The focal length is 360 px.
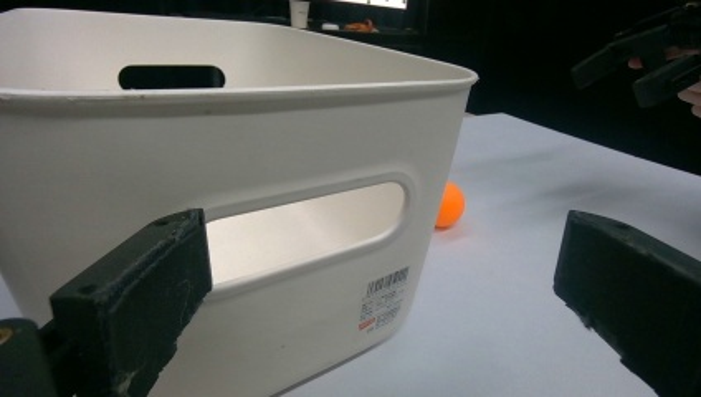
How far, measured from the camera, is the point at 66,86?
263mm

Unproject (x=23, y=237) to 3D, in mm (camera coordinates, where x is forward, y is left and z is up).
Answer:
(88, 80, -9)

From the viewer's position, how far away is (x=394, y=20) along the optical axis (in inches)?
41.98

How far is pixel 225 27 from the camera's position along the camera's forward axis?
31.2cm

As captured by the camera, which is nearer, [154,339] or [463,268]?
[154,339]

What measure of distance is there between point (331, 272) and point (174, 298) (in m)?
0.086

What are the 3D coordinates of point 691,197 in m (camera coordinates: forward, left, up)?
(0.436, -0.417, 0.001)

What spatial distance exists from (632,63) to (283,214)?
37.4cm

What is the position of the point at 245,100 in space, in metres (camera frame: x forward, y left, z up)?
(0.096, 0.028, 0.026)

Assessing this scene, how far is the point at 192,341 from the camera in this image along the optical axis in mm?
125

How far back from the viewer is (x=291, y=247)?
0.921 feet

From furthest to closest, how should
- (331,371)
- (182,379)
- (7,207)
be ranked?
(331,371)
(182,379)
(7,207)

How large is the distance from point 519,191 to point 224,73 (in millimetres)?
341

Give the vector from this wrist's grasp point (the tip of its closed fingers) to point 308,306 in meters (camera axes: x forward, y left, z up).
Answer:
(0.038, 0.027, -0.038)

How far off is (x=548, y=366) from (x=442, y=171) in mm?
138

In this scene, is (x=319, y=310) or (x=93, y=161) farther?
(x=319, y=310)

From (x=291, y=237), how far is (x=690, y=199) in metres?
0.481

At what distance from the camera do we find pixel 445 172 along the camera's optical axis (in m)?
0.165

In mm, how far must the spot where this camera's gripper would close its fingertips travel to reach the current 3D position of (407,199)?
46

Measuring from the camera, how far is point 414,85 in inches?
4.91

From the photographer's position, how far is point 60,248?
0.091m

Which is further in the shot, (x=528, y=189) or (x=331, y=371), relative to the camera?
(x=528, y=189)

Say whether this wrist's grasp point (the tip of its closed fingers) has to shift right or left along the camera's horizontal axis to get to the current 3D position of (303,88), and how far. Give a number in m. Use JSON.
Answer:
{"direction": "left", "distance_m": 0.023}

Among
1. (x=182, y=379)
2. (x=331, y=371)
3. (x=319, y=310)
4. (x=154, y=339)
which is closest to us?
(x=154, y=339)

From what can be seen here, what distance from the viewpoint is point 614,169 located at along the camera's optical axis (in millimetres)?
503

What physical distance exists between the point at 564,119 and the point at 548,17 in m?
0.264

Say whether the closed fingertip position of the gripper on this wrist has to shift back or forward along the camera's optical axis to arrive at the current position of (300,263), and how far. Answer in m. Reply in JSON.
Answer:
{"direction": "forward", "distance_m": 0.023}
